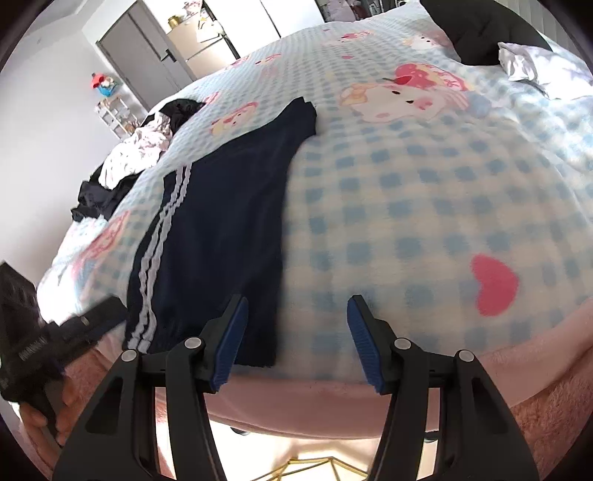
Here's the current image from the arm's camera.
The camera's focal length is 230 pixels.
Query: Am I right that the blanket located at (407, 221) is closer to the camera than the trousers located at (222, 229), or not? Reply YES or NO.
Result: YES
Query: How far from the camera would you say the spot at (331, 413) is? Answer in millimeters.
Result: 104 millimeters
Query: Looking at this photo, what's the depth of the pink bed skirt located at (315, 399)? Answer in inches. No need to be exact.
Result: 4 inches
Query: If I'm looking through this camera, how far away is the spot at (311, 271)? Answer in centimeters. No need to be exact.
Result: 14 centimeters
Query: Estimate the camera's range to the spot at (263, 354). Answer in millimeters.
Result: 129 millimeters
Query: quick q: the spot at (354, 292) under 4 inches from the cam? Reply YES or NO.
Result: NO
